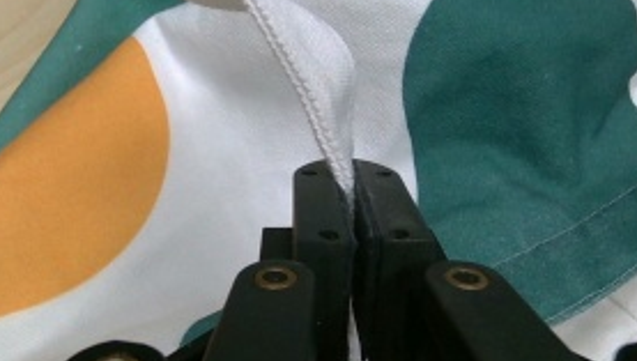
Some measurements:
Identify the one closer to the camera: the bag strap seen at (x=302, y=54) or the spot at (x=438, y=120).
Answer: the bag strap seen at (x=302, y=54)
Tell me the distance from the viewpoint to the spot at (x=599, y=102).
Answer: 21.6 cm
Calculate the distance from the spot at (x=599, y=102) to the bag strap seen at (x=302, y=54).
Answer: 16.4 cm
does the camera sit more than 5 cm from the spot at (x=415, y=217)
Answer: yes
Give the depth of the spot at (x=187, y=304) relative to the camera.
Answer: 18.4 cm
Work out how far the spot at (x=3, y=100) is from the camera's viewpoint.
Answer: 21.8 cm
